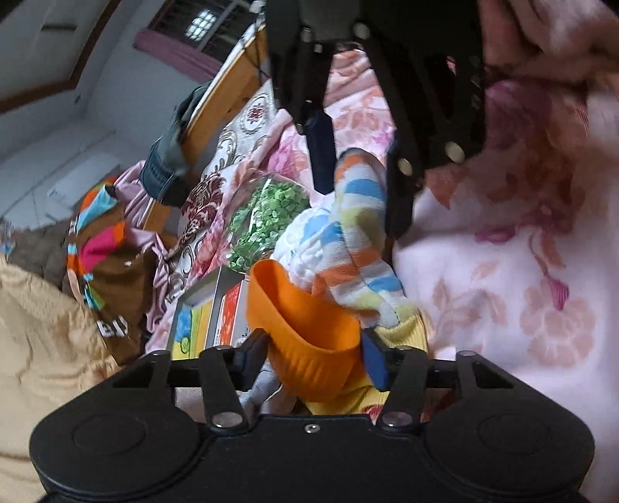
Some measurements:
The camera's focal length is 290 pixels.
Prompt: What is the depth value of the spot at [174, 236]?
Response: 694 mm

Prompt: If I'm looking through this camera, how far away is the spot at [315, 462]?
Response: 45 mm

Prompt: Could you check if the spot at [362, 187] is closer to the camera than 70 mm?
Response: No

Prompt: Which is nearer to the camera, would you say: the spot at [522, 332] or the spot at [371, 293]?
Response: The spot at [522, 332]

